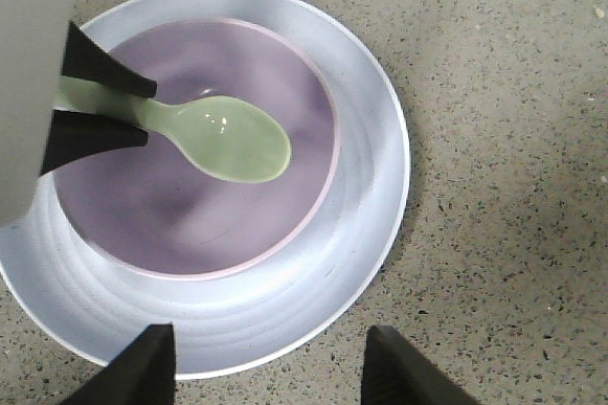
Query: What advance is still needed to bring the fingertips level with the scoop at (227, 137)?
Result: Still 11.4 cm.
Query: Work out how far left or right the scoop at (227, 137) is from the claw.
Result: 1.8 cm left.
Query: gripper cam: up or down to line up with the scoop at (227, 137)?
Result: Should be up.
